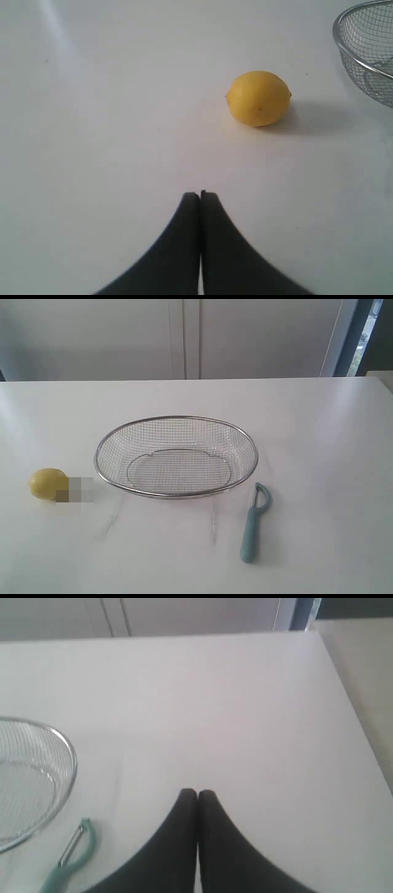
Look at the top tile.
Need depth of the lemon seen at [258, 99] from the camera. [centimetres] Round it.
Roughly 28 centimetres.
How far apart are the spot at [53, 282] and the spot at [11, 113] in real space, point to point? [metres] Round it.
Roughly 0.22 metres.
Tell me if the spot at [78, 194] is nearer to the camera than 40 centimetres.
Yes.
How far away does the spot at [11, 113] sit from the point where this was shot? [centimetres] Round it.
Roughly 35 centimetres.
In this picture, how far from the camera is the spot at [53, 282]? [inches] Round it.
Roughly 8 inches.
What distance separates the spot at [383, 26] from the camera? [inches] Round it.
Roughly 16 inches.
